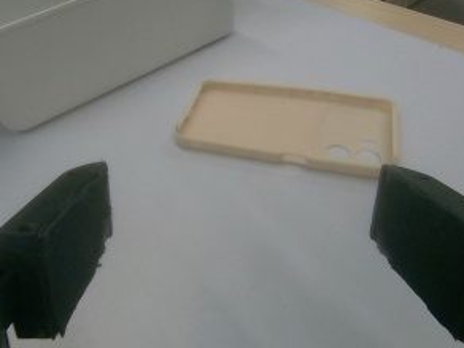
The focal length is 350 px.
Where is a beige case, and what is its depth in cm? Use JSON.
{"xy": [323, 129], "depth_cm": 27.7}
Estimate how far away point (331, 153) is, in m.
0.260
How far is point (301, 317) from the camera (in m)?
0.185
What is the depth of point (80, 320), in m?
0.196
